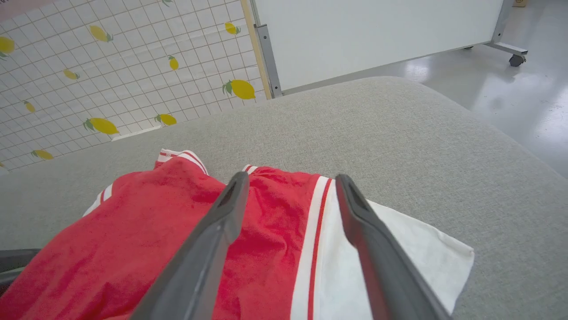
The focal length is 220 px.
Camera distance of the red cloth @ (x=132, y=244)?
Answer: 187 mm
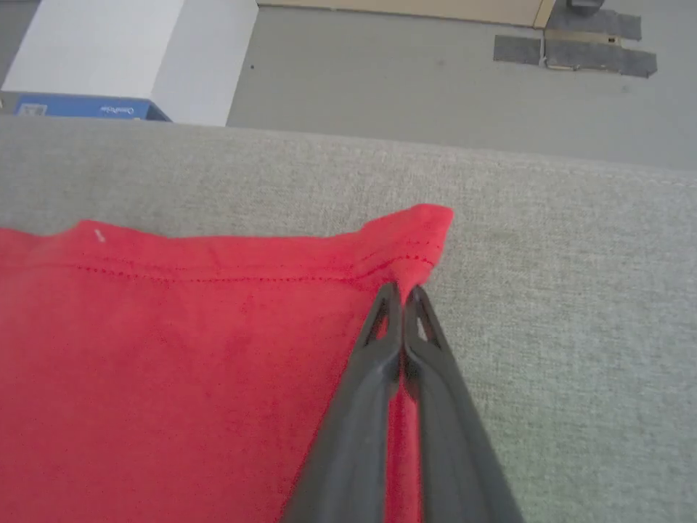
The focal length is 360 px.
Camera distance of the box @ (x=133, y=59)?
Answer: 484 mm
